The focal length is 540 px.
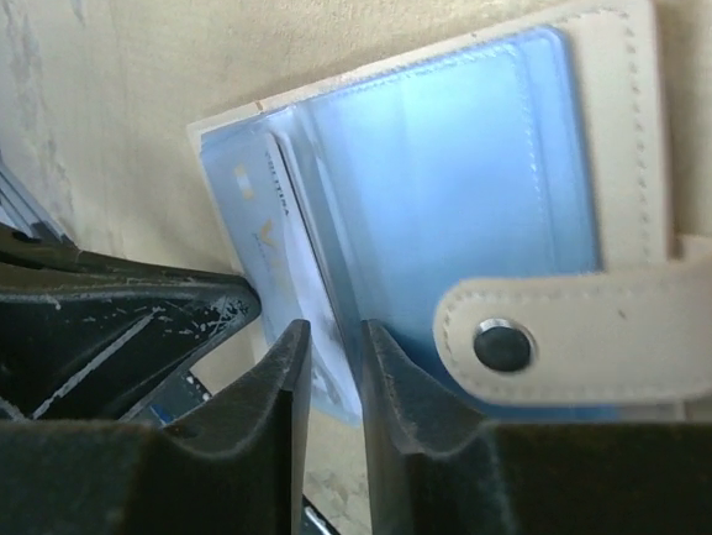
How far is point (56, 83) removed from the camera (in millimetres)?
331

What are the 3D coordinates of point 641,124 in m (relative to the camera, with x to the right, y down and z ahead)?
(0.045, -0.023, 0.086)

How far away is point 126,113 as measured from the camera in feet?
0.848

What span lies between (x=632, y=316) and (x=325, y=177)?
0.277ft

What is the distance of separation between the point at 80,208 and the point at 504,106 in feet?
1.154

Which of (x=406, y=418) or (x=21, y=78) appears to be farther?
(x=21, y=78)

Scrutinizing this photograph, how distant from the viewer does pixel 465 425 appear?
0.251 feet

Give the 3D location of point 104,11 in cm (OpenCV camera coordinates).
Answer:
(-11.6, -11.8, 24.3)

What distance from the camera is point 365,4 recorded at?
12.7 cm

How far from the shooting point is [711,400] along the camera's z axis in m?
0.095

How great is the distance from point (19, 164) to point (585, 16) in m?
0.545

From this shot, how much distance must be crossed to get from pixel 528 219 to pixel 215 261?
0.158 m

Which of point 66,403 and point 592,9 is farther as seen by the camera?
point 66,403

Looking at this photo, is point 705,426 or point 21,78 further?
point 21,78

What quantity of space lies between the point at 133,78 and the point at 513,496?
255mm

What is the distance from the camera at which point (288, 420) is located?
0.086 meters

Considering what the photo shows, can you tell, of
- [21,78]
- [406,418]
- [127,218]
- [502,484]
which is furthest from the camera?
[21,78]

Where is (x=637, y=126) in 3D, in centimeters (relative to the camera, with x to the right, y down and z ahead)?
(4.5, -2.2, 8.6)

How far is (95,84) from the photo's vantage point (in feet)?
0.913

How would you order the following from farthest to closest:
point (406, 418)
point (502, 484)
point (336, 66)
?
point (336, 66) → point (406, 418) → point (502, 484)

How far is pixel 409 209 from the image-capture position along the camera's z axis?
0.127 meters

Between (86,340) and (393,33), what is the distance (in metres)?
0.132

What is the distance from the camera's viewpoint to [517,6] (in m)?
0.100
